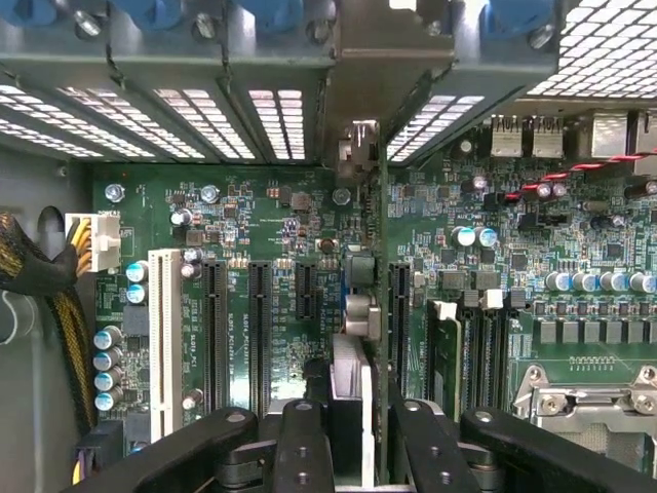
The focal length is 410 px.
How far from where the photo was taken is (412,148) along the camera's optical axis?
0.144 metres

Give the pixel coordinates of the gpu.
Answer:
(352, 308)

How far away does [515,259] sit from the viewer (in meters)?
0.185

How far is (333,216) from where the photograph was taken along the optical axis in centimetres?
18.2

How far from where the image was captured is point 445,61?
7.5 centimetres

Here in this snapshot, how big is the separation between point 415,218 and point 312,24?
0.403 feet

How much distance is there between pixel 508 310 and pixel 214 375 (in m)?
0.133

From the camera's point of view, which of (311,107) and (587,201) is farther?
(587,201)

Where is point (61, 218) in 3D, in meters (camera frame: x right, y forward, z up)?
(-0.113, 0.169, 0.014)

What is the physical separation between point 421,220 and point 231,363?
4.24 inches

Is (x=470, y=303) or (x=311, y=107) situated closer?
(x=311, y=107)

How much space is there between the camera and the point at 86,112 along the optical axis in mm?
103

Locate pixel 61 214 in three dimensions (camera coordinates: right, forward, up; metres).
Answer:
(-0.112, 0.168, 0.016)

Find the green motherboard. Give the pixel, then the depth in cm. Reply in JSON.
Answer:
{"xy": [277, 221], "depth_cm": 18.1}

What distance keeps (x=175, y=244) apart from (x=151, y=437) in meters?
0.086

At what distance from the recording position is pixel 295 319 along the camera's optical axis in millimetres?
183

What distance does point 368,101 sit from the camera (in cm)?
9.6

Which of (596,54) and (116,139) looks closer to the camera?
(596,54)

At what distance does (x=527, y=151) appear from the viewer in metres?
0.170
